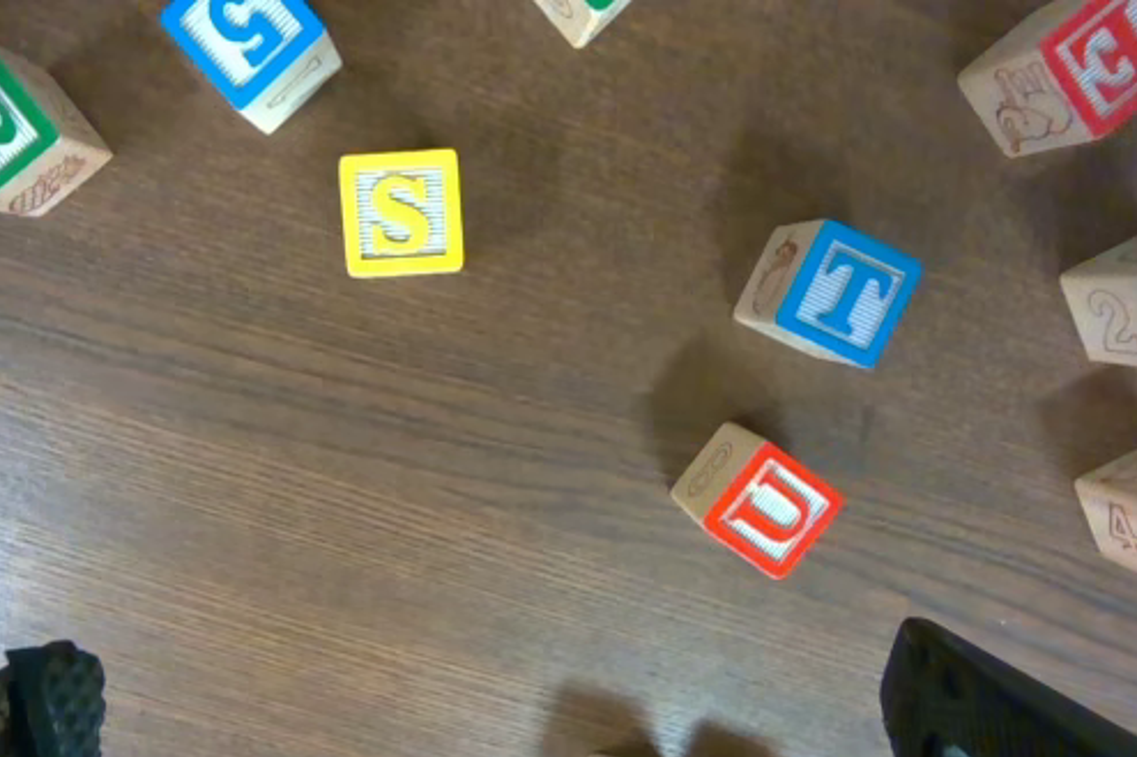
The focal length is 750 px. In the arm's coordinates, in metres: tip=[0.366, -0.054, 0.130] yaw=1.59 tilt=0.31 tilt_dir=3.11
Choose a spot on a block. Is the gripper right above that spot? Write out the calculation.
Block: at (5, 136)
Spot straight below the gripper: (460, 459)
Offset right in the image ≈ -0.114 m
Offset up in the image ≈ 0.089 m
Image right, in the arm's axes = (cos(yaw), sin(yaw)) = (cos(1.59), sin(1.59)) = (-0.019, 1.000)
Image up, in the arm's axes = (-sin(yaw), cos(yaw)) = (-1.000, -0.019)
Move = offset right × image right + offset up × image up = -0.114 × (-0.019, 1.000) + 0.089 × (-1.000, -0.019) = (-0.087, -0.116) m
Target = tip + move = (0.366, -0.054) + (-0.087, -0.116) = (0.279, -0.170) m
Length of the move = √((-0.087)² + (-0.116)²) = 0.145 m
Lined up (within 0.02 m)? 0.145 ≥ 0.02, so no
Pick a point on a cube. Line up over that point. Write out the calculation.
Cube: at (829, 288)
Spot straight below the gripper: (460, 459)
Offset right in the image ≈ 0.097 m
Offset up in the image ≈ 0.052 m
Image right, in the arm's axes = (cos(yaw), sin(yaw)) = (cos(1.59), sin(1.59)) = (-0.019, 1.000)
Image up, in the arm's axes = (-sin(yaw), cos(yaw)) = (-1.000, -0.019)
Move = offset right × image right + offset up × image up = 0.097 × (-0.019, 1.000) + 0.052 × (-1.000, -0.019) = (-0.054, 0.096) m
Target = tip + move = (0.366, -0.054) + (-0.054, 0.096) = (0.312, 0.042) m
Length of the move = √((-0.054)² + 0.096²) = 0.110 m
Already lined up (within 0.02 m)? 0.110 ≥ 0.02, so no
